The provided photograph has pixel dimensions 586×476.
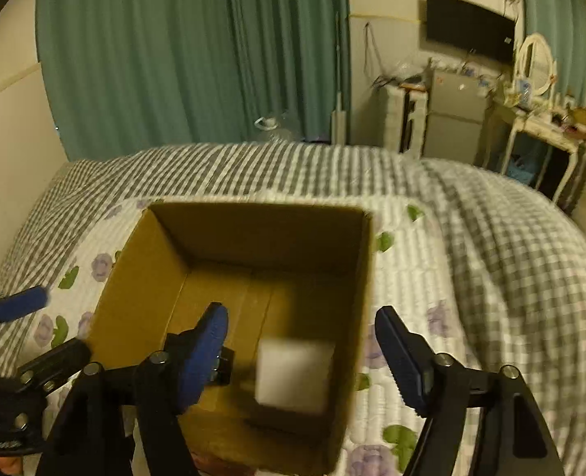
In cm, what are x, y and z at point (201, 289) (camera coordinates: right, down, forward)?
(-11.0, 6.1, 28.5)

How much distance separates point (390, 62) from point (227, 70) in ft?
4.07

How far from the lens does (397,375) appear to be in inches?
3.09

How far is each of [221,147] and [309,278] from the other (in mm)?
379

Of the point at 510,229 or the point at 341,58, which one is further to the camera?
the point at 341,58

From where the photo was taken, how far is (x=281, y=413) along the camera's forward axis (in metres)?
0.19

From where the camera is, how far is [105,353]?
0.17 meters

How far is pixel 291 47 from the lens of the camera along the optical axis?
1584 mm

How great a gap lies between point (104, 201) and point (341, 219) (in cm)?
48.0

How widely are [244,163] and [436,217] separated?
0.34 metres

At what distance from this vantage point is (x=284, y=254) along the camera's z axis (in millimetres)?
254

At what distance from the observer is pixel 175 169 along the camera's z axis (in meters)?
0.46

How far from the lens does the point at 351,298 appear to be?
0.25 m

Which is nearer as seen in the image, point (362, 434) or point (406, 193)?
point (362, 434)

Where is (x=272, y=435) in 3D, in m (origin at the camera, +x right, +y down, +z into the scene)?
(-0.021, 0.178, 0.178)

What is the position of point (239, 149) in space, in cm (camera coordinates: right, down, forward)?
(-11.1, -18.2, 49.1)

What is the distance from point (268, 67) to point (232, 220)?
204.7cm

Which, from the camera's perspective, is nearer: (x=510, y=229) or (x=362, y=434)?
(x=362, y=434)

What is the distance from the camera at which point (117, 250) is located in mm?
326

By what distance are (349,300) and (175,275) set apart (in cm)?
20.3

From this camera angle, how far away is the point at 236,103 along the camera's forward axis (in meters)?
1.87

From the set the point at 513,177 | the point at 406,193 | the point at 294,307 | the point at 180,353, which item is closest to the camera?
the point at 180,353

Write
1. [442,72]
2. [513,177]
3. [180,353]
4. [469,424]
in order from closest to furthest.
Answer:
[180,353] < [469,424] < [442,72] < [513,177]
